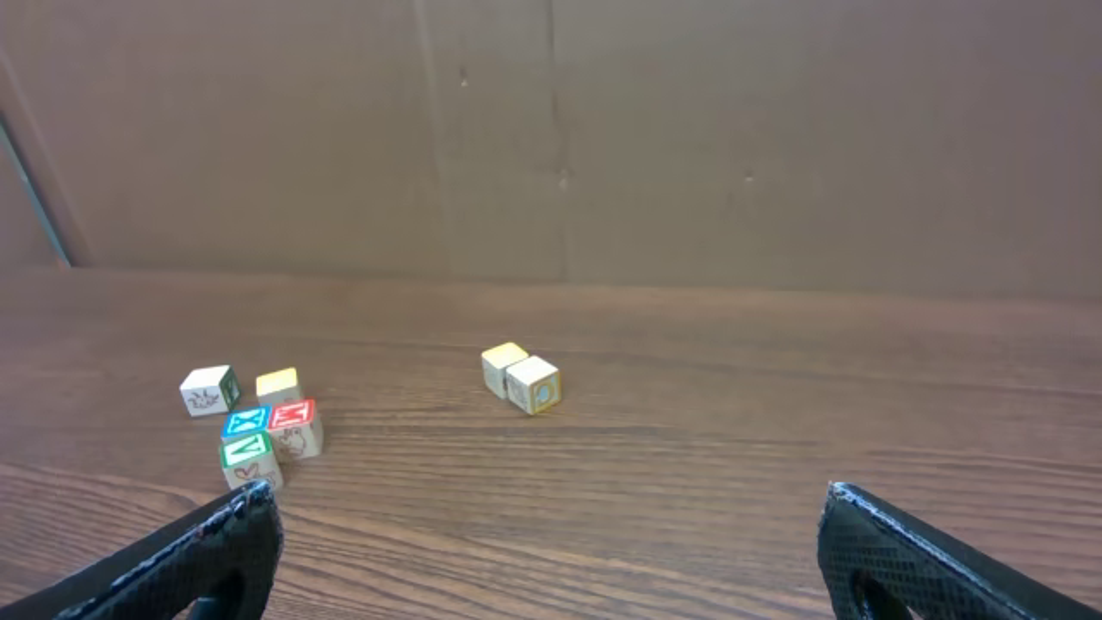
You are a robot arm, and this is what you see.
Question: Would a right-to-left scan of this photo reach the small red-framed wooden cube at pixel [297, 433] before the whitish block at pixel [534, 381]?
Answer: no

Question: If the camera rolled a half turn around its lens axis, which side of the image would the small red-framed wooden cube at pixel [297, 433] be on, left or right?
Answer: right

